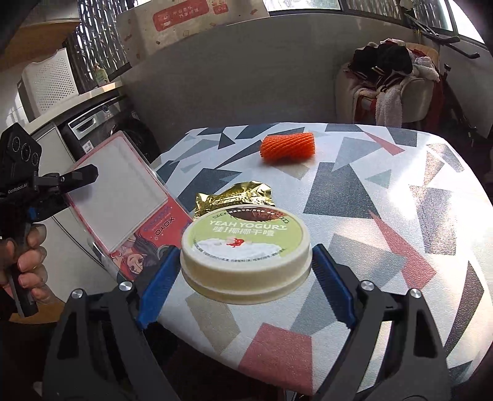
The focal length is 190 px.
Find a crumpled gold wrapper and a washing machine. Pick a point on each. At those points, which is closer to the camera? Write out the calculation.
Crumpled gold wrapper: pixel (237, 197), depth ≈ 30.2 cm
Washing machine: pixel (98, 123), depth ≈ 69.0 cm
Compare the depths: 30.2 < 69.0
Answer: crumpled gold wrapper
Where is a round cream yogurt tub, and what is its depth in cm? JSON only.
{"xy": [246, 234], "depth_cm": 10.7}
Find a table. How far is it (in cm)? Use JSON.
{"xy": [400, 216], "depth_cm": 20.8}
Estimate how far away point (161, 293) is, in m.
0.08
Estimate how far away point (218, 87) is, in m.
1.05
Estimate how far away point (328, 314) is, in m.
0.16
